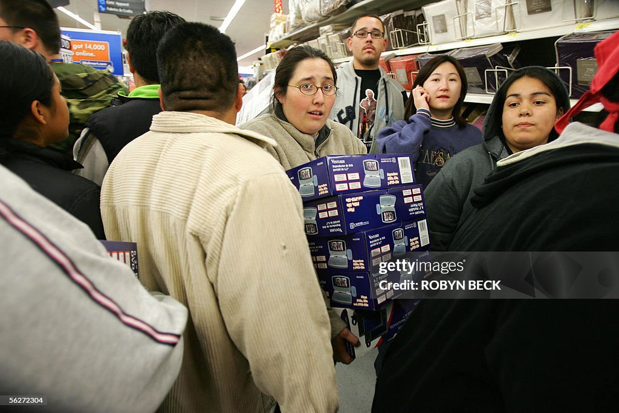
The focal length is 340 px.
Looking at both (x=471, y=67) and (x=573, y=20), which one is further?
(x=471, y=67)

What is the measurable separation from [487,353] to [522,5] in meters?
2.01

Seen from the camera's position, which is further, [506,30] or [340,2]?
[340,2]

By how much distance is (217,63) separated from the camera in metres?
0.91

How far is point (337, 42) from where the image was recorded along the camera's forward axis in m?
3.79

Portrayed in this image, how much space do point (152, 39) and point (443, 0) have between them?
6.81ft

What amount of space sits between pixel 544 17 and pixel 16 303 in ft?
7.96

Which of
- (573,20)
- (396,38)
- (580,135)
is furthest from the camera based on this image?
(396,38)

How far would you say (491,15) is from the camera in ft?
6.75

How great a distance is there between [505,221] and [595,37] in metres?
1.42

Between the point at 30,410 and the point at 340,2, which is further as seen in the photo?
the point at 340,2

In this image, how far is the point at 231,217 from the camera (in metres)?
0.75

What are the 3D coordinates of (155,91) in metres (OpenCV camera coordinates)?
(-0.70, -0.52, 1.54)

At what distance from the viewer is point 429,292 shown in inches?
40.4

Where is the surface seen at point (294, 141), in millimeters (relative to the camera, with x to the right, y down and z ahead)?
(-68, -287, 1516)

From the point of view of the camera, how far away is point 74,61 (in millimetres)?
4793

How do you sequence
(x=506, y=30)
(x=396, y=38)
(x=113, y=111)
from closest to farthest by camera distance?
1. (x=113, y=111)
2. (x=506, y=30)
3. (x=396, y=38)

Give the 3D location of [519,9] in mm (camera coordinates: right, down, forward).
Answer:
(1180, -1107, 1920)

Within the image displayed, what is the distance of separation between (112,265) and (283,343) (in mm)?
459

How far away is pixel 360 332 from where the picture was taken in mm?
1105

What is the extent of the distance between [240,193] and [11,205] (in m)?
0.43

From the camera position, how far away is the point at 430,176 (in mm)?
1990

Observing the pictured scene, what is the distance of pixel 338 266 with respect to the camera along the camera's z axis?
3.64ft
